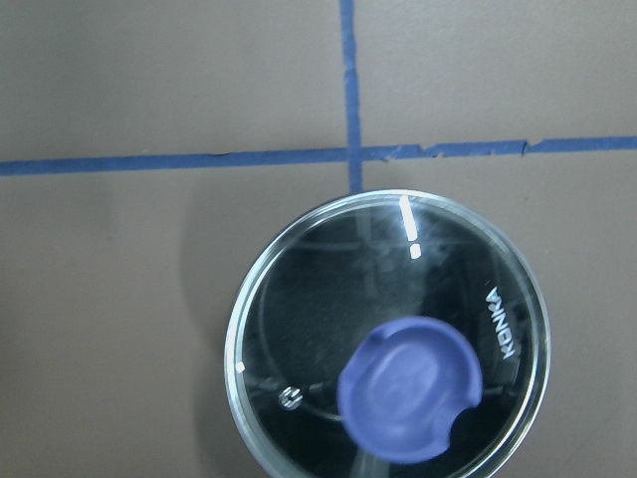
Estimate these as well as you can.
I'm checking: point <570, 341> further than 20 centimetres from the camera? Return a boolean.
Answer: true
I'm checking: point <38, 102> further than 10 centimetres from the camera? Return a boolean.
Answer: true
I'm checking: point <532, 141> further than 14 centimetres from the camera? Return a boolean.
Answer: true
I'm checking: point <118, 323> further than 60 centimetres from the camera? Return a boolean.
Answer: false
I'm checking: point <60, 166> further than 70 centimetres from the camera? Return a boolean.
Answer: false
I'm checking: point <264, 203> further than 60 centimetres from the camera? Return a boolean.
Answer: false
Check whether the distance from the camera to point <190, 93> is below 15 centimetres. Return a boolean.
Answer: false
